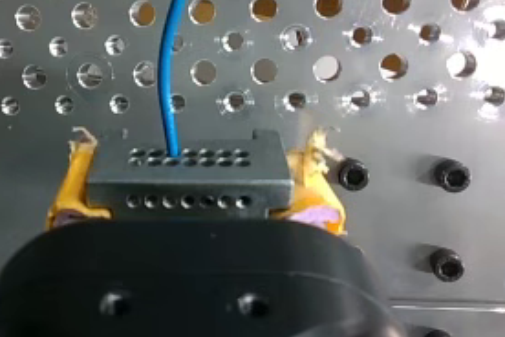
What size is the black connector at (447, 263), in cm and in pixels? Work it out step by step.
Physical size ≈ 1.1 cm
Opposite edges: (447, 250), (447, 281)
Size in the image = 281 - 250 = 31 px
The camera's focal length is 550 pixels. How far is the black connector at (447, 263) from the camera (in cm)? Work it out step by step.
Distance = focal length × physical size / size in the image = 550 × 1.1 / 31 = 19.5 cm
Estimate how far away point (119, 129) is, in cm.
19.3
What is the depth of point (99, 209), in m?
0.118
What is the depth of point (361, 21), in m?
0.174
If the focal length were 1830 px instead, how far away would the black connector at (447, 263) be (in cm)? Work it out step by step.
Distance = focal length × physical size / size in the image = 1830 × 1.1 / 31 = 64.9 cm
